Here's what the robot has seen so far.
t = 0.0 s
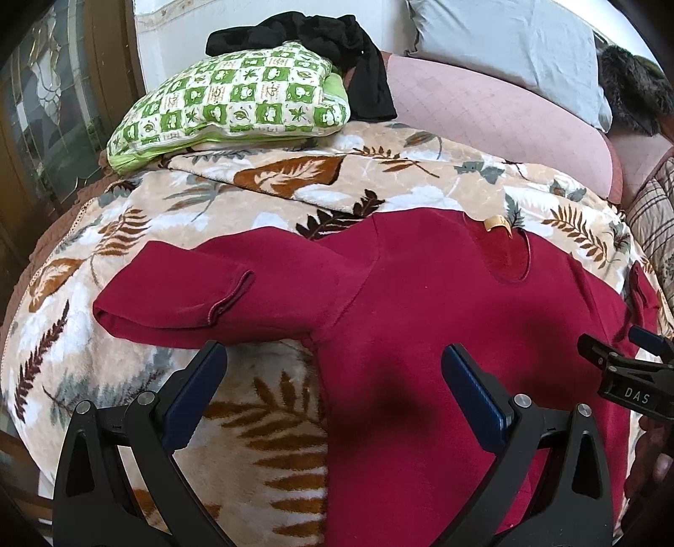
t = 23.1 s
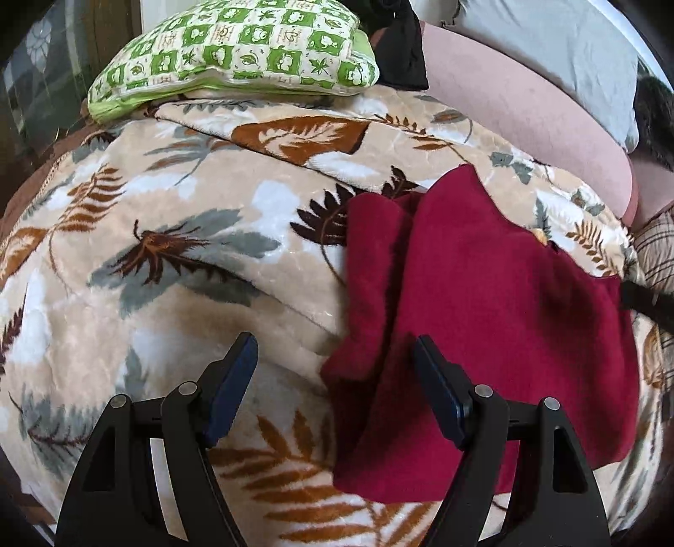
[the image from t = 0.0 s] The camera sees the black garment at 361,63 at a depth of 0.415 m.
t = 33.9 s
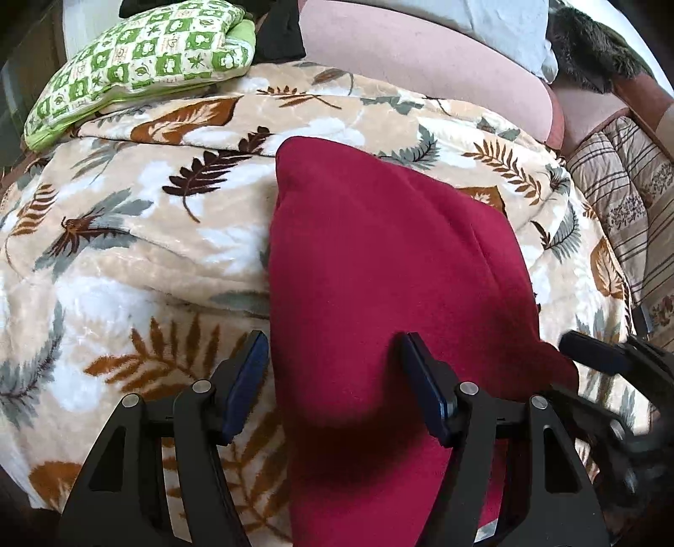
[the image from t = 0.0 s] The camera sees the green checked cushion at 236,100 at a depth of 0.332 m.
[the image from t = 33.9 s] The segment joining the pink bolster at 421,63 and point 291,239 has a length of 0.492 m.
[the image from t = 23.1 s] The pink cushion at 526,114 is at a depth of 0.311 m.
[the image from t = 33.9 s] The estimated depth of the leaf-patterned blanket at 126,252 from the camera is 0.161 m.
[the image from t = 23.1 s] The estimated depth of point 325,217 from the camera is 0.219 m.
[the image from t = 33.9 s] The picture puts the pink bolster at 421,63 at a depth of 0.356 m.
